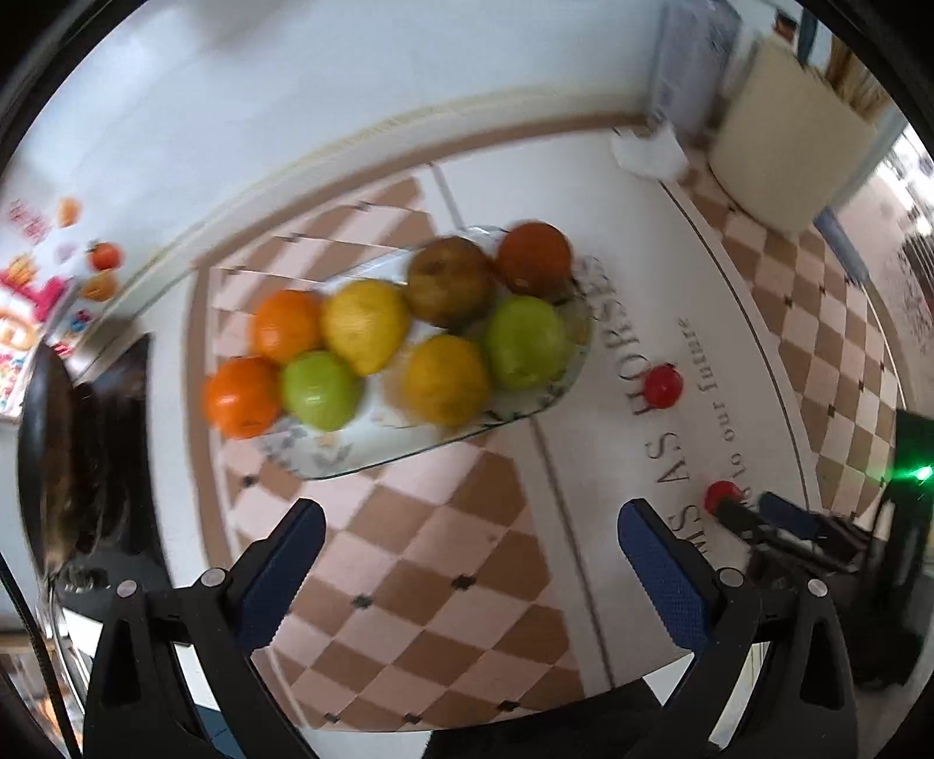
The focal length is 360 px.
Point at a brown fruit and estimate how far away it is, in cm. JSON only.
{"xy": [452, 285], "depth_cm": 21.9}
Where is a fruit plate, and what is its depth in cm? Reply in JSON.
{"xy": [380, 433], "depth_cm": 25.7}
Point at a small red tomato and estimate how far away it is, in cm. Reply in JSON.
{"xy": [663, 388], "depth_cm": 22.7}
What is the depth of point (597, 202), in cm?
29.4
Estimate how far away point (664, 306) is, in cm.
26.3
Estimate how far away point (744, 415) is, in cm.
23.4
